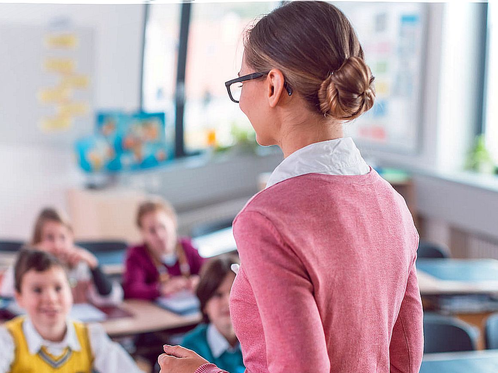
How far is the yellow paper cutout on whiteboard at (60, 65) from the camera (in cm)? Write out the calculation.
Opposite edges: (45, 65), (75, 65)
True span ≈ 25.7 cm
Span in pixels = 75 − 45 = 30 px
Focal length ≈ 660 px
Distance = focal length × true span ÷ span in pixels = 660 × 25.7 ÷ 30 = 565.4 cm
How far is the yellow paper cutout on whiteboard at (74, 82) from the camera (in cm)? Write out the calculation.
Opposite edges: (60, 81), (88, 81)
True span ≈ 24.4 cm
Span in pixels = 88 − 60 = 28 px
Distance = focal length × true span ÷ span in pixels = 660 × 24.4 ÷ 28 = 575.1 cm
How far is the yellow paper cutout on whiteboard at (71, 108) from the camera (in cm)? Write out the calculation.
Opposite edges: (57, 109), (88, 108)
True span ≈ 27.4 cm
Span in pixels = √((88 − 57)² + (109 − 108)²) = 31 px
Distance = focal length × true span ÷ span in pixels = 660 × 27.4 ÷ 31 = 583.4 cm
